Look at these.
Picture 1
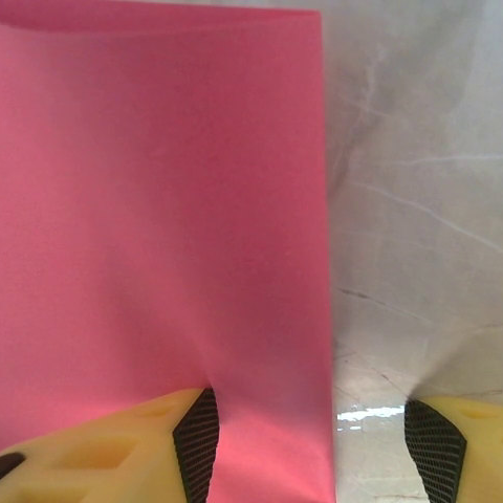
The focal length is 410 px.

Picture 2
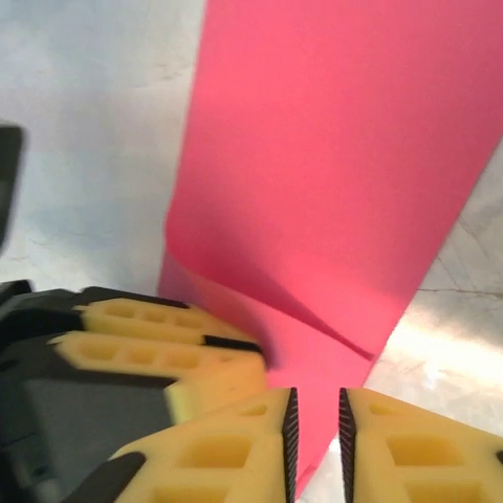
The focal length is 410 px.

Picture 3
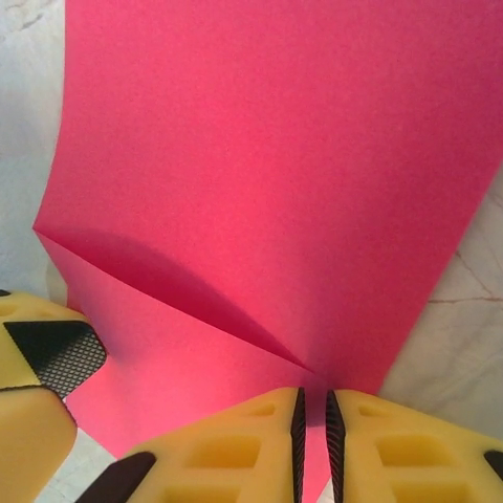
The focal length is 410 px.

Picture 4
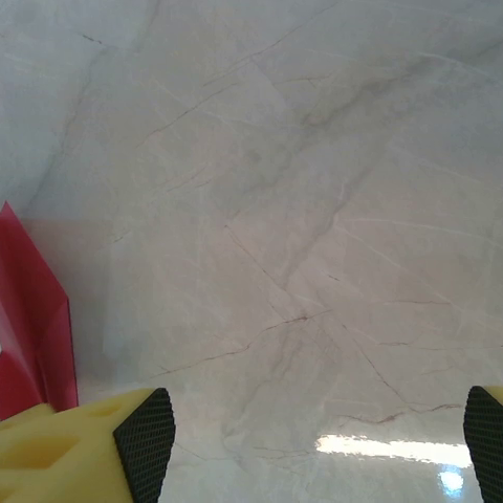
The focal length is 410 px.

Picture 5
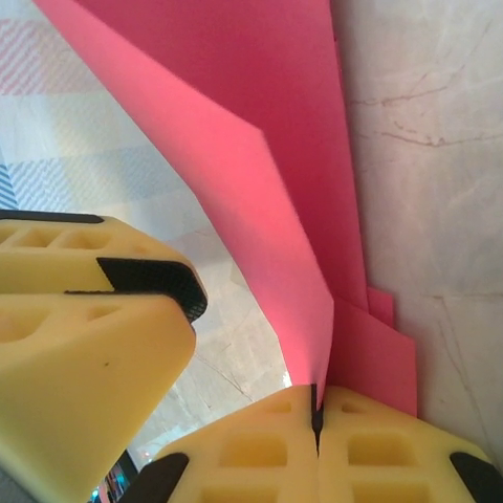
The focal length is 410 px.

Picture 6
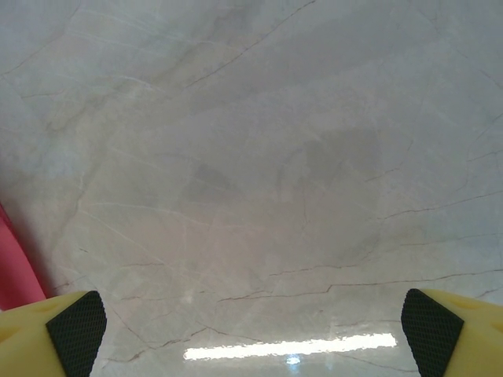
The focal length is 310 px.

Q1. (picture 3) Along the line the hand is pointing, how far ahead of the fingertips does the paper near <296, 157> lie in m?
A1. 0.008 metres

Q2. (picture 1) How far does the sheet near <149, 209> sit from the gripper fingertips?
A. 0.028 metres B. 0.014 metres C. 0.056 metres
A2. C.

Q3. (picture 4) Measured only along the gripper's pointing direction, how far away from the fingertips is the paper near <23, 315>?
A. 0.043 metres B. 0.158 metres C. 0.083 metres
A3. B.

